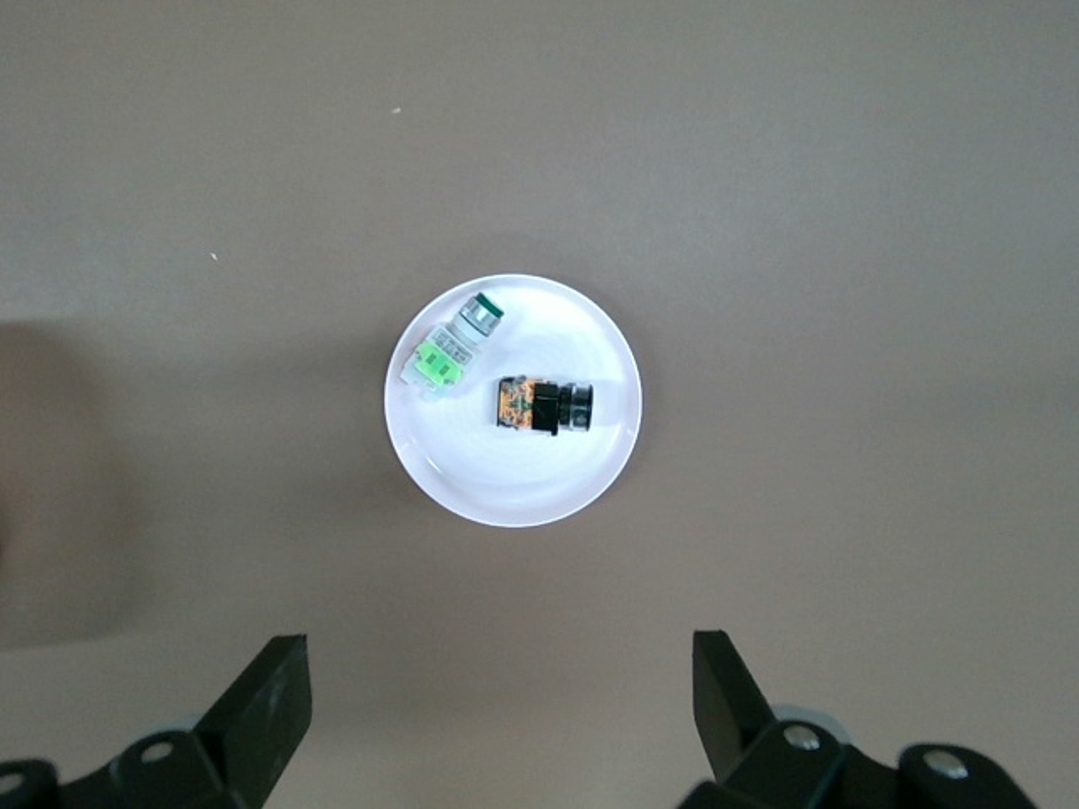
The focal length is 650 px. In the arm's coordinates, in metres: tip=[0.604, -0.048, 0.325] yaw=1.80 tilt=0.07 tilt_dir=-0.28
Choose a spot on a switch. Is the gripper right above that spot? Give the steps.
Switch: at (543, 405)
Where the gripper would land: (537, 418)
Offset right in the image: about 0.005 m
Offset up in the image: about 0.009 m
Image right, in the arm's axes = (cos(yaw), sin(yaw)) = (cos(1.80), sin(1.80)) = (-0.227, 0.974)
Image up, in the arm's axes = (-sin(yaw), cos(yaw)) = (-0.974, -0.227)
Move = offset right * image right + offset up * image up = 0.005 * (-0.227, 0.974) + 0.009 * (-0.974, -0.227) = (-0.010, 0.003) m
Target = tip + move = (0.604, -0.048) + (-0.010, 0.003) = (0.594, -0.045) m
Distance to move = sqrt((-0.010)^2 + 0.003^2) = 0.010 m
Lined up (within 0.02 m)? 0.010 < 0.02, so yes
